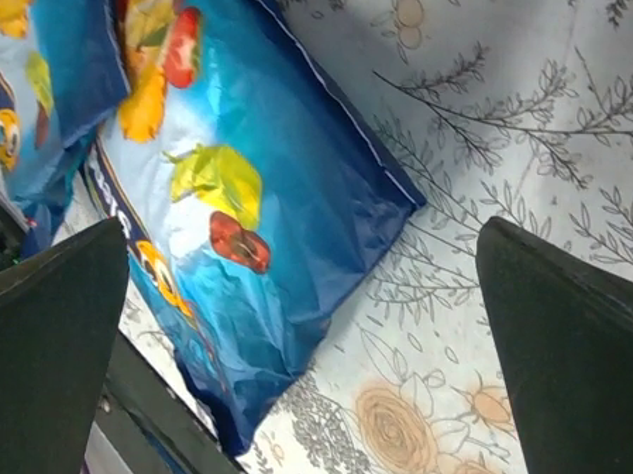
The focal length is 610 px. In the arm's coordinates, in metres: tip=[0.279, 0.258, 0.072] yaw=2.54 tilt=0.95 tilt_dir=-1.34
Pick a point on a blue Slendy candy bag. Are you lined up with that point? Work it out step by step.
Blue Slendy candy bag: at (260, 195)
Spot straight below the gripper: (369, 202)
Offset right in the picture: about -0.049 m
Offset up in the picture: about -0.012 m
Picture right, in the arm's axes = (cos(yaw), sin(yaw)) = (cos(2.54), sin(2.54)) = (-0.824, 0.566)
Picture up, in the arm's axes = (-sin(yaw), cos(yaw)) = (-0.566, -0.824)
Move = offset right * picture right + offset up * picture up = -0.049 * (-0.824, 0.566) + (-0.012) * (-0.566, -0.824) = (0.047, -0.018) m
Goal = tip + move = (0.279, 0.258) + (0.047, -0.018) = (0.326, 0.240) m
Length of the move = sqrt(0.047^2 + (-0.018)^2) = 0.050 m
Lined up (within 0.02 m)? 0.050 >= 0.02, so no
